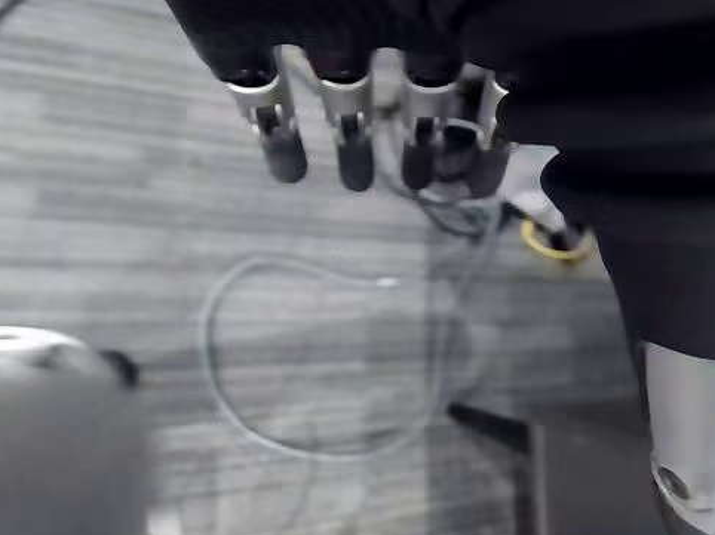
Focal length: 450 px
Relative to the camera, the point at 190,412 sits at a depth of 56.4 cm.
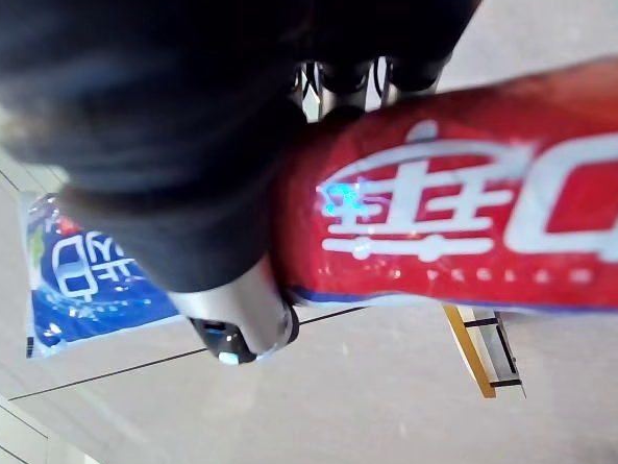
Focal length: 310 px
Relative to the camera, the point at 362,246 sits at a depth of 7.1 cm.
